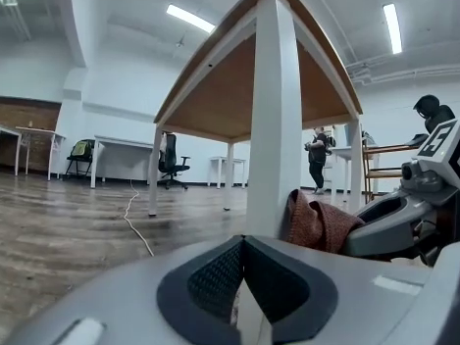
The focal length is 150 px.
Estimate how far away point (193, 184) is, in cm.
346.1
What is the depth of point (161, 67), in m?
2.756
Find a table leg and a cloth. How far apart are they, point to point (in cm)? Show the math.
Table leg: pixel (278, 112), depth ≈ 16.2 cm
Cloth: pixel (315, 222), depth ≈ 14.1 cm
Gap in the image plane ≈ 12.8 cm
Depth gap = 16.2 - 14.1 = 2.1 cm
Straight-line distance = sqrt(gap in the image plane^2 + depth gap^2) = sqrt(12.8^2 + 2.1^2) = 13.0 cm
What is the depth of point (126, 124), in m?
2.498
